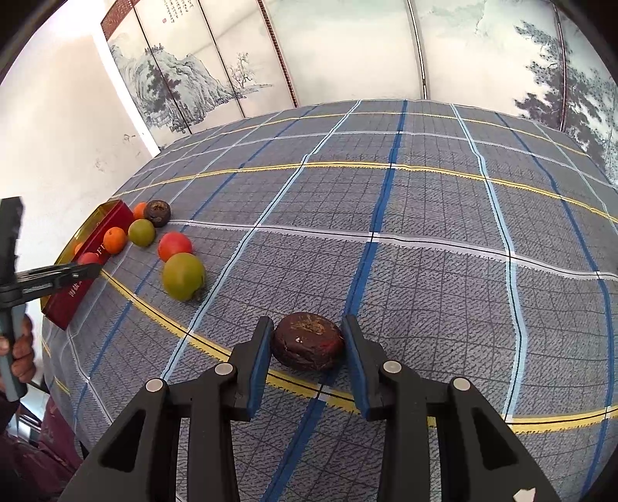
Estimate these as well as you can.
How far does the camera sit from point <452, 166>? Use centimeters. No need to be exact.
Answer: 20 centimeters
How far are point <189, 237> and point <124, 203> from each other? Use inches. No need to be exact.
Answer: 8 inches
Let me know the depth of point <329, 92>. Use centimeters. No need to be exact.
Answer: 70 centimeters
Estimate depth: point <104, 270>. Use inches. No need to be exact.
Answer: 10 inches
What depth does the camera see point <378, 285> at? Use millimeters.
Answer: 139 millimeters
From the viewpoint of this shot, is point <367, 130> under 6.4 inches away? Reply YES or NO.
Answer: NO
